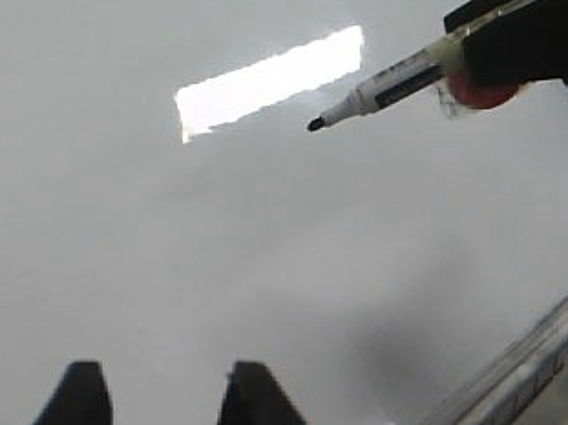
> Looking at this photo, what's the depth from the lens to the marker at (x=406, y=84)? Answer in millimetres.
Roughly 370 mm from the viewpoint.
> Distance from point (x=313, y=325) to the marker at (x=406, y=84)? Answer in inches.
Just about 5.4 in.
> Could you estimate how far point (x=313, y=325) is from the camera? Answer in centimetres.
About 44.9 cm from the camera.
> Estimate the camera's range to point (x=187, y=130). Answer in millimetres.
About 461 mm.
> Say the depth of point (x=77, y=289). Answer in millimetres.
The camera is 373 mm from point (x=77, y=289).
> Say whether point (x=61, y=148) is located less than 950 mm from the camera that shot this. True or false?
True
